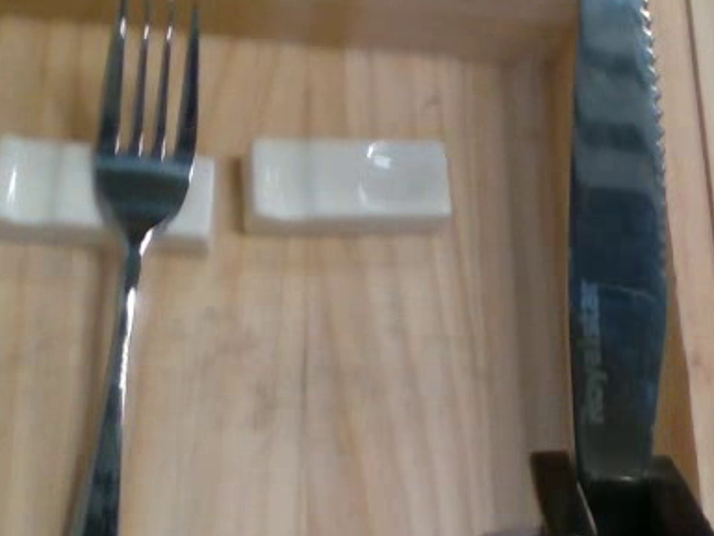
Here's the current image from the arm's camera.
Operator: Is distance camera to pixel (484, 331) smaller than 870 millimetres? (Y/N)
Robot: Y
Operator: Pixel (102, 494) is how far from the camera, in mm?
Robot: 361
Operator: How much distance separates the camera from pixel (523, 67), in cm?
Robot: 46.0
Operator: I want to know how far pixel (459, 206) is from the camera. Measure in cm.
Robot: 43.2
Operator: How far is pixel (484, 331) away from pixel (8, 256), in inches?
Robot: 6.7
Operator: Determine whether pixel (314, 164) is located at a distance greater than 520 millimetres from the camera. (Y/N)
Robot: N
